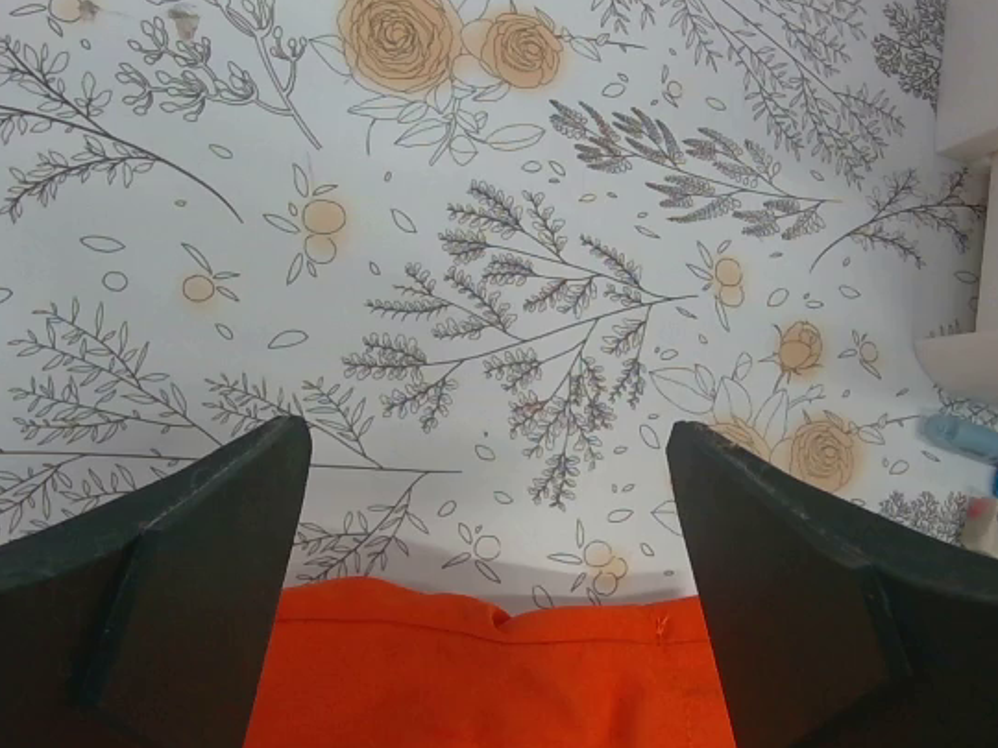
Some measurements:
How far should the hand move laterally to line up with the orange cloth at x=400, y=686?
Estimate: 0.9 in left.
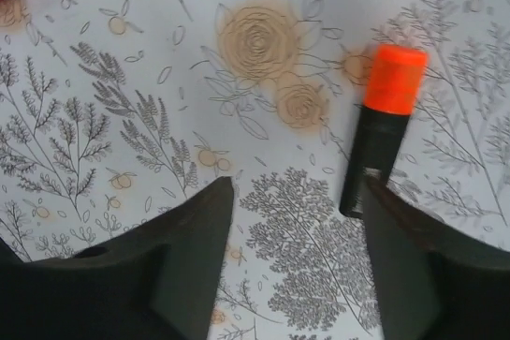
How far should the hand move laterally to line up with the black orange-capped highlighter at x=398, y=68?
Estimate: 2.0 in right.
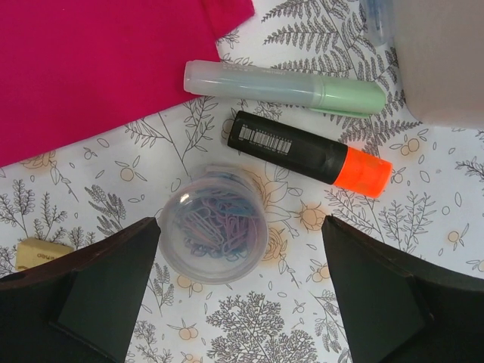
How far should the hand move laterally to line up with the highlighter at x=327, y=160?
Estimate: 2.1 in right.
